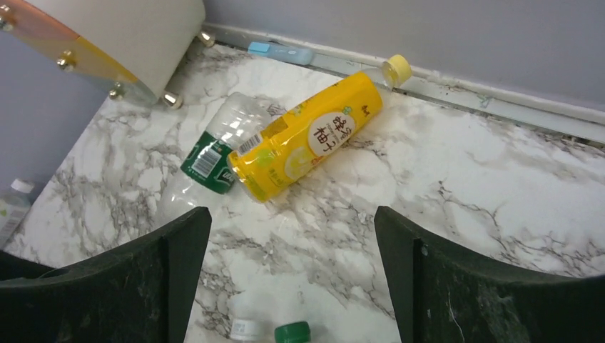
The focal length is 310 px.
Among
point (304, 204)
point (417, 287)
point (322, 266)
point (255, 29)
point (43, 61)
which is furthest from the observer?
point (43, 61)

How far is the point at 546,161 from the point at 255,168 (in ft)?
0.87

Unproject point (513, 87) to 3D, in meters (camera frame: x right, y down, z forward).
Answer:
(0.205, -0.085, 0.300)

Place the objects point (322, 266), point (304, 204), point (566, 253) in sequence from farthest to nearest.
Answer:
point (304, 204), point (322, 266), point (566, 253)

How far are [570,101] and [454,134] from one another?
98 mm

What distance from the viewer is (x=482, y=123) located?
0.999 ft

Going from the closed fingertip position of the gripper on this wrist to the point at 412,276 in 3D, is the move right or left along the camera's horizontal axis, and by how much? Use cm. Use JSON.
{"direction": "right", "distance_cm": 4.2}

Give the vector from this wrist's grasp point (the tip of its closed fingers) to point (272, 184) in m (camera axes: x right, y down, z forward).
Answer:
(-0.026, -0.007, 0.163)

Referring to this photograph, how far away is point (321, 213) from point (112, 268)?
274 mm

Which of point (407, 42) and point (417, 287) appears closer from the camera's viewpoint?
point (417, 287)

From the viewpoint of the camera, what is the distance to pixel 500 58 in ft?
0.92

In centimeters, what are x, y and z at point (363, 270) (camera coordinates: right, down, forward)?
(5.7, 9.4, 30.2)

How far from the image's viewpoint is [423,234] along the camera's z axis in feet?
0.34

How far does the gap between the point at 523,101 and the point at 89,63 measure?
0.53 meters

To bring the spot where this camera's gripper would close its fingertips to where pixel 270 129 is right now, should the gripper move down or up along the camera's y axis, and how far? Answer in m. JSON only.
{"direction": "up", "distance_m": 0.063}

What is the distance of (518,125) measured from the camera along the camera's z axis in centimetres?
29.0

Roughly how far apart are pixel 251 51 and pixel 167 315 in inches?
18.14

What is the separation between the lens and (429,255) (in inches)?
3.47

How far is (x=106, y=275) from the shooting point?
7.1cm

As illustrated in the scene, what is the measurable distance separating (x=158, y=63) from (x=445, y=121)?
391mm

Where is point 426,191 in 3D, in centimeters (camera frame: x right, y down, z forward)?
(11.9, 1.7, 30.4)

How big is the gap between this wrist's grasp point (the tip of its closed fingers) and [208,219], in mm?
40

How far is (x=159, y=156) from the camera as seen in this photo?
0.49 metres

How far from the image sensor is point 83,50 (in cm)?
37.4

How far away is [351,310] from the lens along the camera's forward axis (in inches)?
11.55

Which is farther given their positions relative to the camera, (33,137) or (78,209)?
(33,137)

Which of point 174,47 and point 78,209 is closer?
point 174,47
